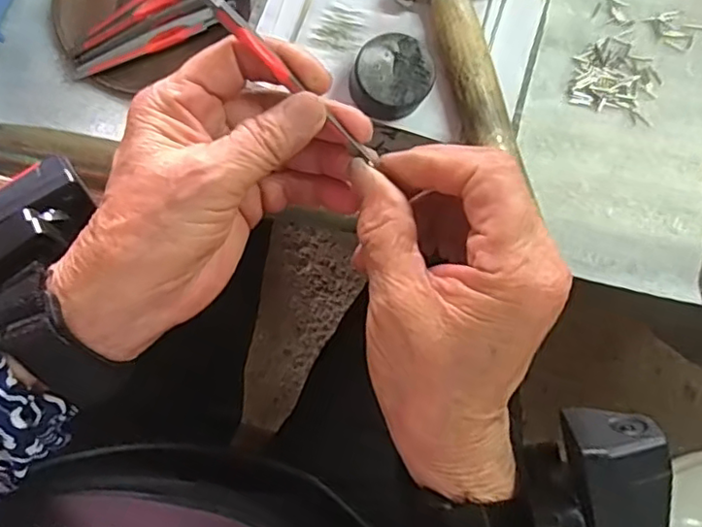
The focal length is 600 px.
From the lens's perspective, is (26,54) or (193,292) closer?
(193,292)

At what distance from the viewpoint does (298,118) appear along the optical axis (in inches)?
8.85

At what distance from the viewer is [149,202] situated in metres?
0.20

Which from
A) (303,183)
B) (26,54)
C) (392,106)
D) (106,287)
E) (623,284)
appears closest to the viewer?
(106,287)

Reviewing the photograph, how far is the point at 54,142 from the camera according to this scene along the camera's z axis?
0.33 metres

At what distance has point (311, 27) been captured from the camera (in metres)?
0.30

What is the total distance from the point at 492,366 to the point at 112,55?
259 mm

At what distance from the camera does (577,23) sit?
0.39m

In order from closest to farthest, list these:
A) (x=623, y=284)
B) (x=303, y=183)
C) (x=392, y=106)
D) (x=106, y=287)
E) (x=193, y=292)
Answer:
(x=106, y=287) → (x=193, y=292) → (x=303, y=183) → (x=392, y=106) → (x=623, y=284)

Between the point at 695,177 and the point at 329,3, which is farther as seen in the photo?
the point at 695,177

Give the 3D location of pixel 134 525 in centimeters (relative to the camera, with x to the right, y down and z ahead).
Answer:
(-10.4, 12.2, 28.7)

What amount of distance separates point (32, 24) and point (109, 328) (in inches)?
8.72

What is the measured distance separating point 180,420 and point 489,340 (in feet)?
0.93

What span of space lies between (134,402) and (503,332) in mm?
291

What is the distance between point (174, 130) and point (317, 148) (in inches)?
2.36

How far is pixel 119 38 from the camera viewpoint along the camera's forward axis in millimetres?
318

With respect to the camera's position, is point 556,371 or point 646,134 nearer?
point 646,134

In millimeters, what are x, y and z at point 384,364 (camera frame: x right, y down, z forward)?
(10, 35, 228)

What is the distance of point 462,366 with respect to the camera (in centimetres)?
21.6

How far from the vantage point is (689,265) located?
0.39 m

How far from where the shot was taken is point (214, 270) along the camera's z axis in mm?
233

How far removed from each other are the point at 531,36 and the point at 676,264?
16.1 cm

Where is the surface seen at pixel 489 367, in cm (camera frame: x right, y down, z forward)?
(4.3, 3.3, 21.6)
